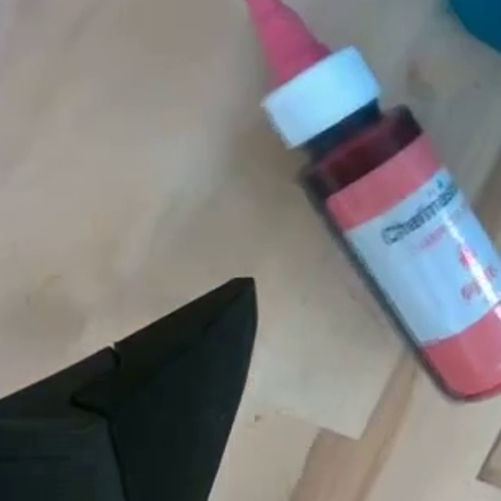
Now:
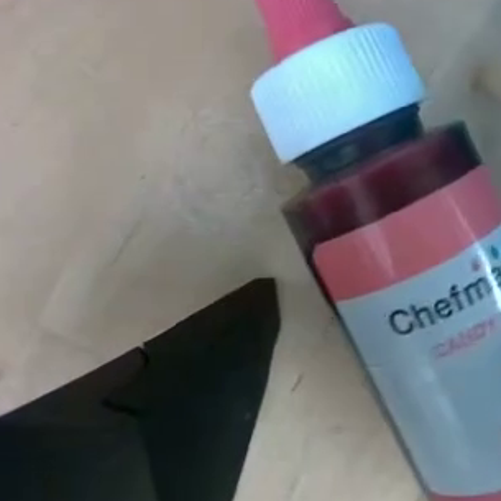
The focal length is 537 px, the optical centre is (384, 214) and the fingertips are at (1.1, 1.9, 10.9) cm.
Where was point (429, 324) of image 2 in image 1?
[406, 235]
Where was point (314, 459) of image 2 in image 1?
[327, 347]
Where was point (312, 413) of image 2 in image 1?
[323, 316]
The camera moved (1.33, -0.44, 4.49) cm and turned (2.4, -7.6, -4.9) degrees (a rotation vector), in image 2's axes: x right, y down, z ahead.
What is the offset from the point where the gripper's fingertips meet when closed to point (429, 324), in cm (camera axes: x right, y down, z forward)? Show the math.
In image 1: (406, 235)
Lens distortion: small
Corrected for the turn = (406, 235) rotated by (-2.4, 7.6, 4.9) degrees = (475, 263)
Parallax in y = 263 - 324 = -61 px
Pixels from centre = 263 - 214 = 49 px
Depth = (focal length * move down - pixels from centre * move ahead) / parallax = (537 * (-0.44) - 49 * 4.49) / (-61) = (-236.28 - 220.01) / (-61) = -456.29 / (-61) = 7.5 cm
Right of the camera = (x - centre x) * depth / focal length = (429 - 384) * 7.5 / 537 = 0.6 cm
Down from the camera = (y - centre y) * depth / focal length = (324 - 214) * 7.5 / 537 = 1.5 cm
Offset = (right, down, depth) - fingertips = (0.6, 1.5, 7.5) - (1.1, 1.9, 10.9) = (-0.5, -0.4, -3.4) cm
If I closed now, would that point be between the fingertips? maybe
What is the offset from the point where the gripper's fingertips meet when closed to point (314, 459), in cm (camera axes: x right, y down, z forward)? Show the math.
In image 1: (327, 347)
Lens distortion: small
Corrected for the turn = (327, 347) rotated by (-2.4, 7.6, 4.9) degrees = (386, 368)
Parallax in y = 368 - 459 = -91 px
Pixels from centre = 368 - 214 = 154 px
Depth = (focal length * move down - pixels from centre * move ahead) / parallax = (537 * (-0.44) - 154 * 4.49) / (-91) = (-236.28 - 691.46) / (-91) = -927.74 / (-91) = 10.2 cm
Right of the camera = (x - centre x) * depth / focal length = (314 - 384) * 10.2 / 537 = -1.3 cm
Down from the camera = (y - centre y) * depth / focal length = (459 - 214) * 10.2 / 537 = 4.7 cm
Offset = (right, down, depth) - fingertips = (-1.3, 4.7, 10.2) - (1.1, 1.9, 10.9) = (-2.4, 2.8, -0.7) cm
If I closed now, would that point be between the fingertips? no
